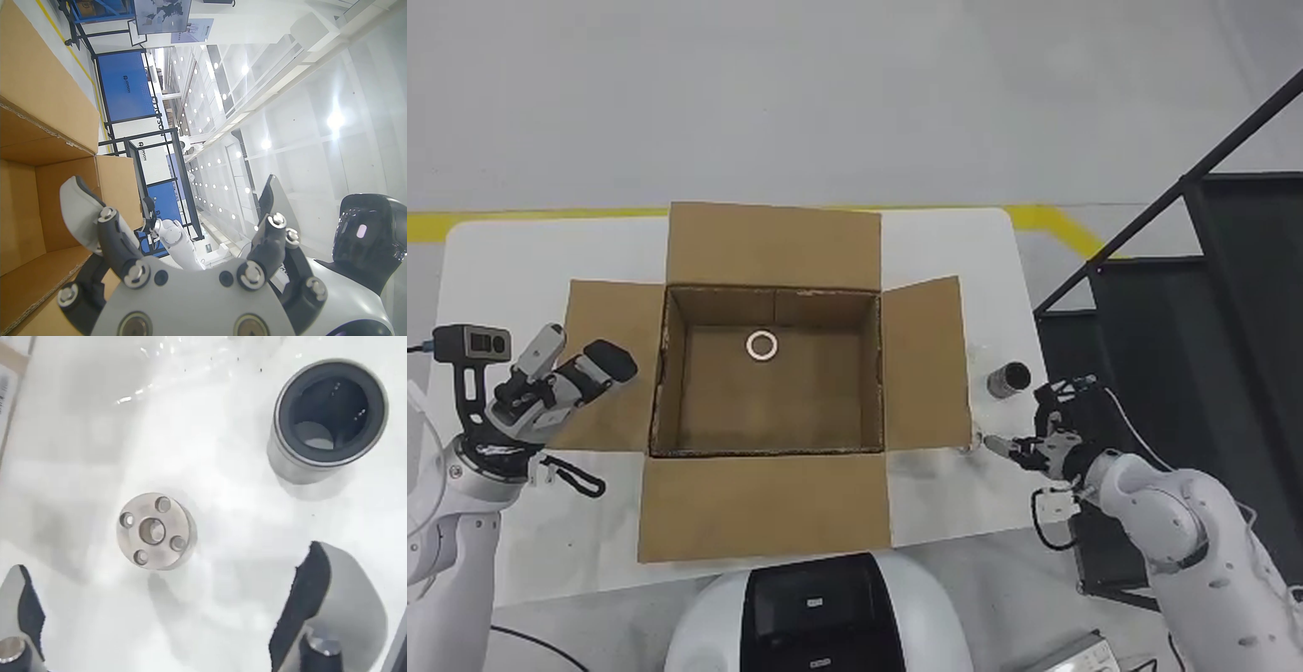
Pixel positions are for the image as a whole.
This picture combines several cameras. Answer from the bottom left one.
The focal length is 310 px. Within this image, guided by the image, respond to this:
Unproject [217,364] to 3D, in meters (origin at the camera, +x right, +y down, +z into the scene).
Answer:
(0.009, -0.101, 0.241)

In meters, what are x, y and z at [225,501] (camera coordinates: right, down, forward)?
(0.015, -0.001, 0.234)

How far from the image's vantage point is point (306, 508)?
8.78 inches

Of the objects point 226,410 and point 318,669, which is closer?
point 318,669

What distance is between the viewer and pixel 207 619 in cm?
23.0

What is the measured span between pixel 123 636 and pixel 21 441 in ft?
0.65

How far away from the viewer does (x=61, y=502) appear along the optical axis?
258 millimetres

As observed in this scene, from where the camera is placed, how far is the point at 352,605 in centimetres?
8.5

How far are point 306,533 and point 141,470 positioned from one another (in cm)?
13.5

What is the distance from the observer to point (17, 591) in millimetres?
92

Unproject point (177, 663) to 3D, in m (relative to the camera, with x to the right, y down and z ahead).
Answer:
(-0.021, 0.131, 0.231)

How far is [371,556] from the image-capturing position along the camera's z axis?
0.21 m

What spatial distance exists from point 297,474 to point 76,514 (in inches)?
7.04

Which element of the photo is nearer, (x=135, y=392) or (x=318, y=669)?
(x=318, y=669)

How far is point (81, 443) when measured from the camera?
257mm

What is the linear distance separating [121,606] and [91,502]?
0.302ft

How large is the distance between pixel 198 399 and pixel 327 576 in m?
0.18

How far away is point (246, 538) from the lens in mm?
229

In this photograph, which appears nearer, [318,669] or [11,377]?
[318,669]

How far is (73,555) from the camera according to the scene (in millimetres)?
253

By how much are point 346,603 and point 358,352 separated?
7.88 inches
